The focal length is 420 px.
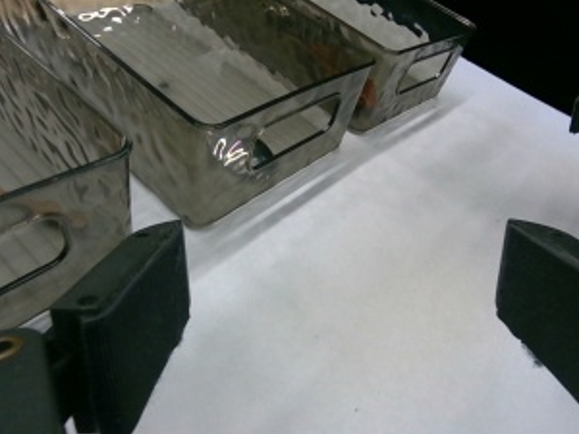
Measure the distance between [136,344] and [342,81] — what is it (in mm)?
224

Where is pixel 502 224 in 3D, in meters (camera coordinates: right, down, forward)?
(0.168, 0.006, 0.320)

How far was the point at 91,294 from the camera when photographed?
6.8cm

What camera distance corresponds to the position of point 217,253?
24.2 cm

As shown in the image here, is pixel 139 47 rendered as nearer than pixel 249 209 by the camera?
No

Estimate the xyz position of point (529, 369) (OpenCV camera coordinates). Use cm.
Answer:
(13.9, 8.8, 23.3)

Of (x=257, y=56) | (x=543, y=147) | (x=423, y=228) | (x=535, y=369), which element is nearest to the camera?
(x=535, y=369)

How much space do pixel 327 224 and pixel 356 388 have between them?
108mm

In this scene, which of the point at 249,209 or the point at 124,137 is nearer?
the point at 124,137

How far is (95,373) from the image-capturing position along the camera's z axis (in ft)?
0.214

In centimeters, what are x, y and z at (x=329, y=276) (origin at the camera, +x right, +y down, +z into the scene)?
(2.4, 3.5, 24.8)

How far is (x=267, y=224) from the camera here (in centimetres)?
26.6

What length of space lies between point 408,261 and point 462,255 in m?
0.045

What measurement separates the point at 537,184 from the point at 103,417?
1.311 ft

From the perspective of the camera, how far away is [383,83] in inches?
12.64

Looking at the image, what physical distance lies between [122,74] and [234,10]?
0.178 meters

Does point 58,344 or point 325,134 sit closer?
point 58,344

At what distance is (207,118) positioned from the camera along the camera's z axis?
0.323 meters

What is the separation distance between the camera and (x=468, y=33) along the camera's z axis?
0.375m

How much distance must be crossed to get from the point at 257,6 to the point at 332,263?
217mm

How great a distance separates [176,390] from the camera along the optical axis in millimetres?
188

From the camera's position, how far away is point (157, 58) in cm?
36.4

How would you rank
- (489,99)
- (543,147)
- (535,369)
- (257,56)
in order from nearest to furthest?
(535,369)
(257,56)
(543,147)
(489,99)
